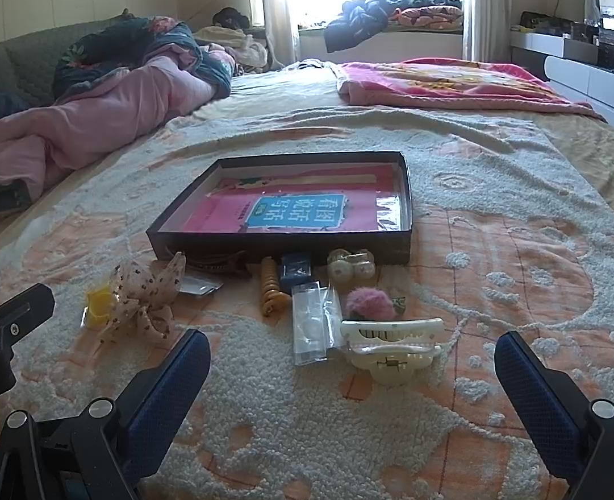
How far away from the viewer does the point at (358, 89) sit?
Estimated at 33.3 in.

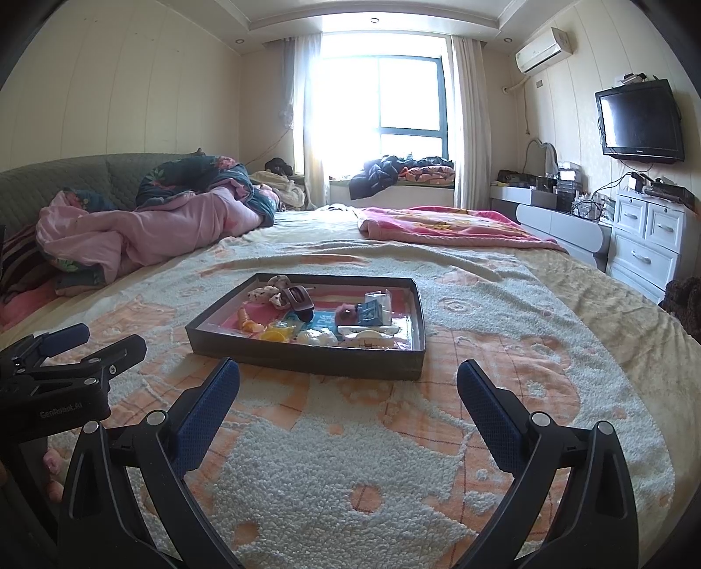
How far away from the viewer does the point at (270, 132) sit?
Estimated at 103.3 in.

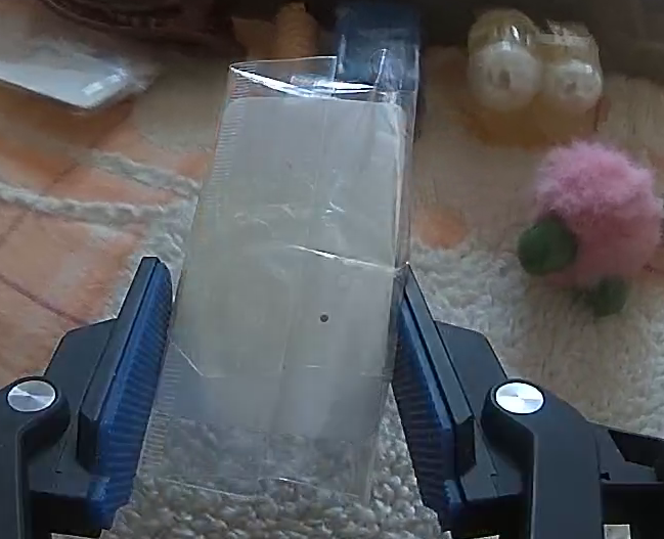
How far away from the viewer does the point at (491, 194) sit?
Estimated at 7.1 in.

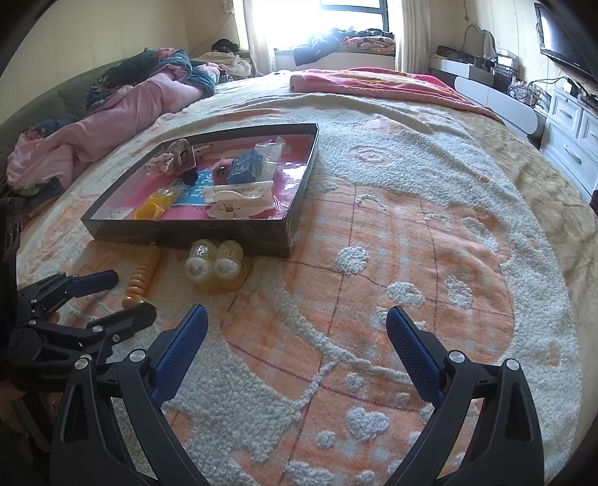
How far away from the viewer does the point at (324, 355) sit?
Estimated at 4.9 in.

